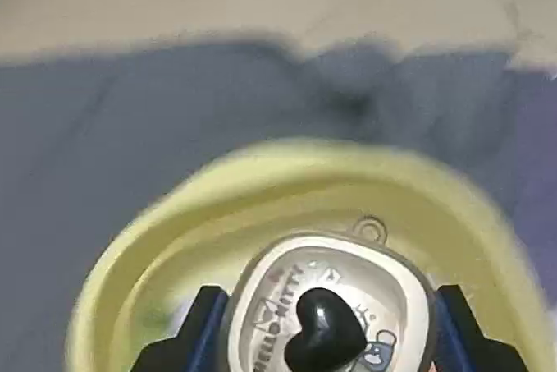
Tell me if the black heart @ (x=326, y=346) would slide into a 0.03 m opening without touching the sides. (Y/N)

Y

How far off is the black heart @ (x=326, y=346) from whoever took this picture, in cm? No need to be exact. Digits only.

11

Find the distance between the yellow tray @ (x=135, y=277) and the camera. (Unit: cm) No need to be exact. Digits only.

28

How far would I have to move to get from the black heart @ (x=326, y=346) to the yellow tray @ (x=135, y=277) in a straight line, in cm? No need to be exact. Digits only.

21

